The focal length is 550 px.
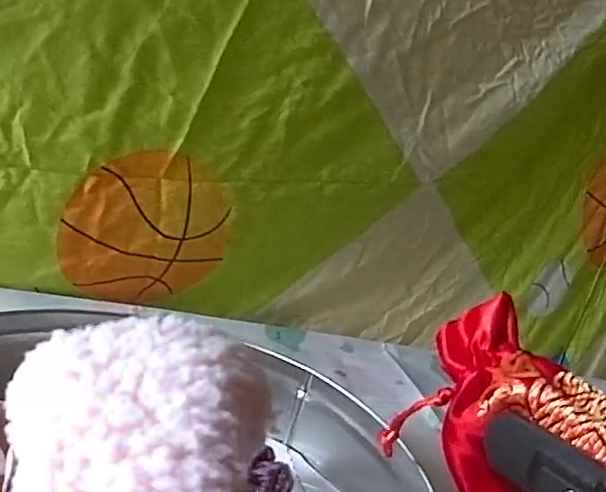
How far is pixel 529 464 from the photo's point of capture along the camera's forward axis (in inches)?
5.75

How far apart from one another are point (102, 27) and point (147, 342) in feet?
1.178

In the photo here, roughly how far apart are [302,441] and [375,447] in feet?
0.200

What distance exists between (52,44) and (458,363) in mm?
365

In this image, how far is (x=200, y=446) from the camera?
0.276 feet

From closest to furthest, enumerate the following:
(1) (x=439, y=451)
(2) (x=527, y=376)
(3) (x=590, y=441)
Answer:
(3) (x=590, y=441) < (2) (x=527, y=376) < (1) (x=439, y=451)

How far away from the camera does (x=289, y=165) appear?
467mm

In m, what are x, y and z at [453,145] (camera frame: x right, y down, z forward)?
(0.148, -0.096, 0.509)

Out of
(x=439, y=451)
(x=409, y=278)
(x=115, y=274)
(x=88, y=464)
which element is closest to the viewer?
(x=88, y=464)

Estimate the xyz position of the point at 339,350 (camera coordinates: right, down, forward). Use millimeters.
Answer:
(36, 97, 516)

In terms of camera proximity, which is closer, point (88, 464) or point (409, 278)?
point (88, 464)

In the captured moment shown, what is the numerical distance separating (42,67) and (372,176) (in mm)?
294

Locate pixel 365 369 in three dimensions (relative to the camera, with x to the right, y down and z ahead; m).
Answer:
(0.059, 0.108, 0.490)

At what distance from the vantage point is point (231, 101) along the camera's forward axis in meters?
0.433

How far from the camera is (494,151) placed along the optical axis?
53.2cm

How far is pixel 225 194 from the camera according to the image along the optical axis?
45.8cm

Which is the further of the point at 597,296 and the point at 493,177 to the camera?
the point at 597,296

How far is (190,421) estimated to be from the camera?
0.089 metres

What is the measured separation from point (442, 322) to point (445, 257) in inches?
2.89

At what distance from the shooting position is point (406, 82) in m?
0.475

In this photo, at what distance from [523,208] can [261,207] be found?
303mm

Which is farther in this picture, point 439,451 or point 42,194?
point 42,194

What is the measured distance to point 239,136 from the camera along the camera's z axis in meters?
0.444
